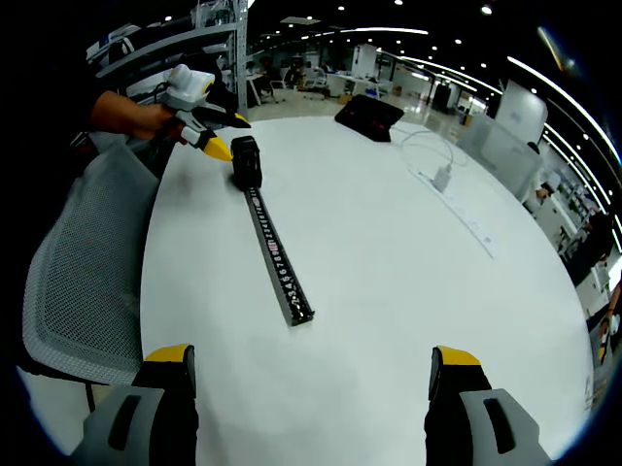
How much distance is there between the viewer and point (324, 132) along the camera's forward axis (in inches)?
20.76

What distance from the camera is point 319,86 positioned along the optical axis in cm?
352.3

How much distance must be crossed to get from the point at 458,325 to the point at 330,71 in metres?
5.337

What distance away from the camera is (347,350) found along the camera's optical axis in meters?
0.193

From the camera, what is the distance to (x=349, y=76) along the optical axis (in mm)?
3494

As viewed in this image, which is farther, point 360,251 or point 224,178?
point 224,178

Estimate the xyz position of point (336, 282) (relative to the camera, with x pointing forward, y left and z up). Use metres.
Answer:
(0.243, -0.029, -0.041)

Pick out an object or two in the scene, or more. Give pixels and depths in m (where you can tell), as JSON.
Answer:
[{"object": "case", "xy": [247, 160], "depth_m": 0.307}, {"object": "mesh chair", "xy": [87, 272]}, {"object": "blade", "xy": [277, 248], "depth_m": 0.256}]

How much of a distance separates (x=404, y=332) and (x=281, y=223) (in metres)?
0.219

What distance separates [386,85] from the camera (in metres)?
3.668

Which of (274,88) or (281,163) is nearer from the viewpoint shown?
(281,163)

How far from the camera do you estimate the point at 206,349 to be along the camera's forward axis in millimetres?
179

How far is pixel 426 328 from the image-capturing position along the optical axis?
21.1 centimetres

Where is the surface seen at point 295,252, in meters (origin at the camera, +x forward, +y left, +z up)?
(0.264, 0.022, -0.006)

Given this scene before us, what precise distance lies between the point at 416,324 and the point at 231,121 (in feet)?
1.479

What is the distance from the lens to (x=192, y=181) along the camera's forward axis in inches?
13.91

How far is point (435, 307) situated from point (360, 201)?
8.23 inches

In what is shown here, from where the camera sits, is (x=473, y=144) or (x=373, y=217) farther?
(x=473, y=144)
